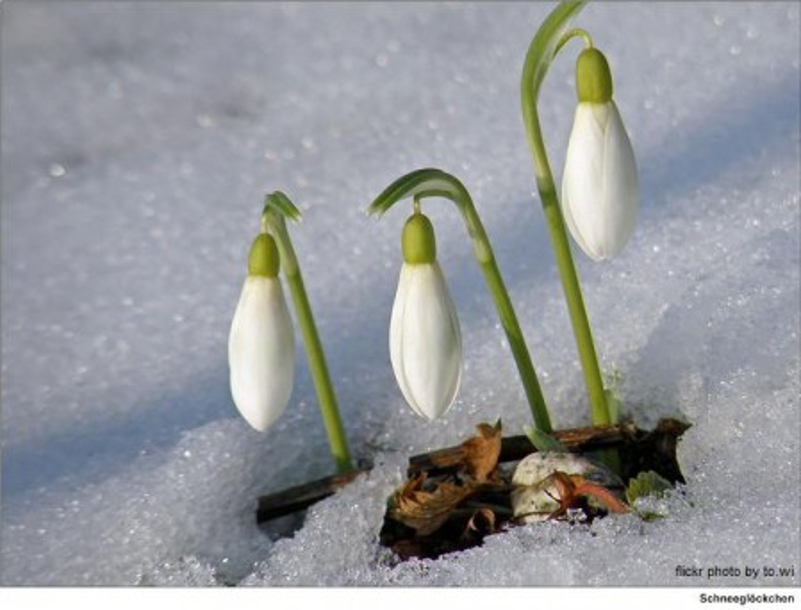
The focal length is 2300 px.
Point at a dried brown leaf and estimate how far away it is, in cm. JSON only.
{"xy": [427, 503], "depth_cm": 34.4}
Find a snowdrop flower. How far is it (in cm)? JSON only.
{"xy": [598, 166], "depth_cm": 32.1}
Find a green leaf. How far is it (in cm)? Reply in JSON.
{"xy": [418, 189], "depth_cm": 33.0}
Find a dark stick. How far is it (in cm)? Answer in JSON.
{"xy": [509, 452], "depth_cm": 35.0}
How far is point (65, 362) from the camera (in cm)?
42.2
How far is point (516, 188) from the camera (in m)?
0.438
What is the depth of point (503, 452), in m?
0.350
